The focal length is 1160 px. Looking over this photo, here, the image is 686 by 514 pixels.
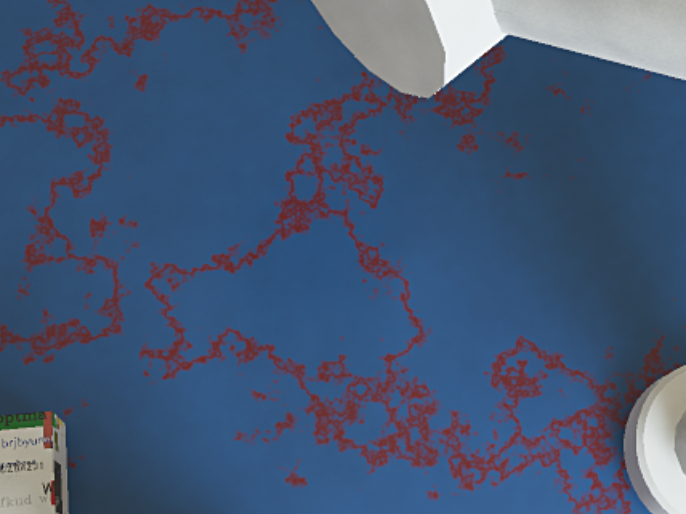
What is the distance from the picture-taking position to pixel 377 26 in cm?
43.1

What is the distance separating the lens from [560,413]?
79.5 cm

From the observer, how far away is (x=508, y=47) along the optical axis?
2.870 ft

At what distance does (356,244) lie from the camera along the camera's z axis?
820mm

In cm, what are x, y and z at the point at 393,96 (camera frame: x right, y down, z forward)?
(3.7, -11.8, 85.6)

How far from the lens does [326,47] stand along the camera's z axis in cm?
86.4

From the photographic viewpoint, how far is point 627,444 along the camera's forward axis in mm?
780

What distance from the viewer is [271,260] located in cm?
81.3

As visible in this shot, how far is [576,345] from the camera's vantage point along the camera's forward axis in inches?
31.90

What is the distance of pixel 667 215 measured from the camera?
844 millimetres
